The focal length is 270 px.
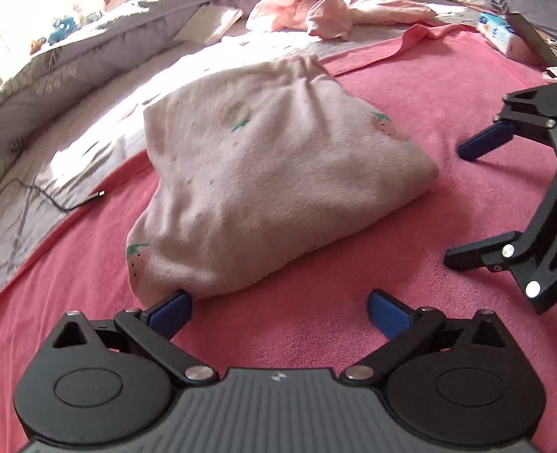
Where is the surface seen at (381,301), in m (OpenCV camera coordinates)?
(0.048, 0.035, 0.119)

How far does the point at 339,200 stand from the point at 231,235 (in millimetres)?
67

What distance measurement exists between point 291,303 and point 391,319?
0.218 feet

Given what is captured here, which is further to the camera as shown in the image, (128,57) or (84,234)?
(128,57)

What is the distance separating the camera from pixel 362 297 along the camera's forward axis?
0.15 meters

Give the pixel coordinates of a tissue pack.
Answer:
[502,31]

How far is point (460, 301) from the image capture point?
131 mm

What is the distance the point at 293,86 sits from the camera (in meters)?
0.23

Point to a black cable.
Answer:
(93, 196)

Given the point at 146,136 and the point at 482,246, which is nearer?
the point at 482,246

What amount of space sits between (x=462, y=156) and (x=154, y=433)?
0.855 ft

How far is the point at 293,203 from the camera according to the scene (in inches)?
6.36

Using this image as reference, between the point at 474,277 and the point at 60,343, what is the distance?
209 mm

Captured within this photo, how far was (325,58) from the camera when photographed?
0.35 metres

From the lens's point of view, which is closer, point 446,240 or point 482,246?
point 482,246

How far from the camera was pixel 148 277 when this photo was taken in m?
0.15

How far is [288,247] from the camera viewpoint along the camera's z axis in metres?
0.16

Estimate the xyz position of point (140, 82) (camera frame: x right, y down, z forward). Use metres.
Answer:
(-0.308, -0.322, 0.490)

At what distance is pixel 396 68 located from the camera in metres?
0.32

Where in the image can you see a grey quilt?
(61,65)

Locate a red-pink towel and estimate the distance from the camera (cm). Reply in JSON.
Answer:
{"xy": [406, 265], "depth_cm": 15.5}

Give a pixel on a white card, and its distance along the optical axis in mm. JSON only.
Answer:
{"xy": [206, 24], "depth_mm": 547}
